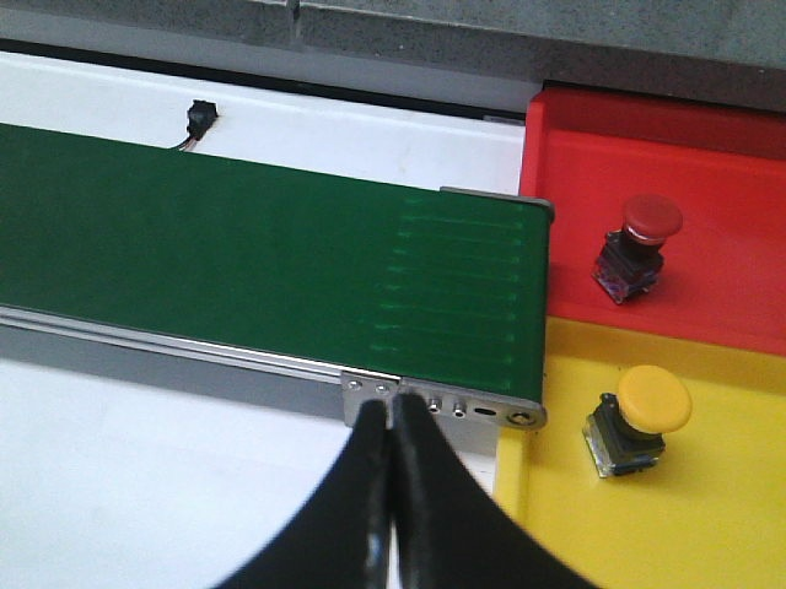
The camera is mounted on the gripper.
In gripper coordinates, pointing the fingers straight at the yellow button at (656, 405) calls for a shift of 13.4cm right and 10.0cm down.
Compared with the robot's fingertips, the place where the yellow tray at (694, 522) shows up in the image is lower.
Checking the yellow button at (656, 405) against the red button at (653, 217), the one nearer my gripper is the yellow button.
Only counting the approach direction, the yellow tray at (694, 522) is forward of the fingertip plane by 18.4cm.
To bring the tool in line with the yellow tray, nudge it right.
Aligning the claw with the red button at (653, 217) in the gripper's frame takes 16.5cm right and 2.9cm down.
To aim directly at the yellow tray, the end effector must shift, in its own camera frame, down.
